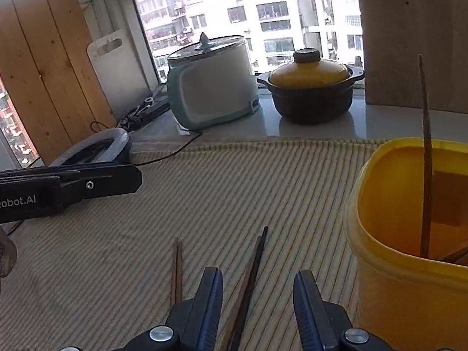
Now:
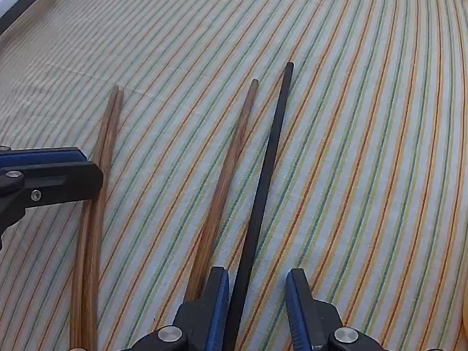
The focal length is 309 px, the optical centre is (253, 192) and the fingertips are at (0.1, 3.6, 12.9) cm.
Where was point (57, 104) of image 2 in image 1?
[142, 246]
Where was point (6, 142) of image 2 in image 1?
[107, 264]
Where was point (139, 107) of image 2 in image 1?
[193, 252]
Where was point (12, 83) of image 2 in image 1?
[103, 229]
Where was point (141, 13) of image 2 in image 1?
[187, 194]
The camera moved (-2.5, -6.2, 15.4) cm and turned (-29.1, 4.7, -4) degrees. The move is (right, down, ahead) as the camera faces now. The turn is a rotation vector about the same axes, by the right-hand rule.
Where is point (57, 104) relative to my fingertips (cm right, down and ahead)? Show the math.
Same point in image 1: (142, 246)
Lens distortion: too large to triangulate
Depth by eye ≈ 18.2 cm
Right of the camera ≈ -14.0 cm
Down from the camera ≈ -6.4 cm
Offset = (right, down, depth) − fingertips = (-14.0, -6.4, 18.2) − (0.1, 3.6, 12.9) = (-14.1, -10.0, 5.3) cm
Would the fingertips close on that exact spot? no
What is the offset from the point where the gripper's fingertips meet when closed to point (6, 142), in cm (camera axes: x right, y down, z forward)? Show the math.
Same point in image 1: (107, 264)
Lens distortion: too large to triangulate
Depth by eye ≈ 17.5 cm
Right of the camera ≈ -18.6 cm
Down from the camera ≈ -3.8 cm
Offset = (right, down, depth) − fingertips = (-18.6, -3.8, 17.5) − (0.1, 3.6, 12.9) = (-18.7, -7.4, 4.6) cm
Would the fingertips close on that exact spot? no
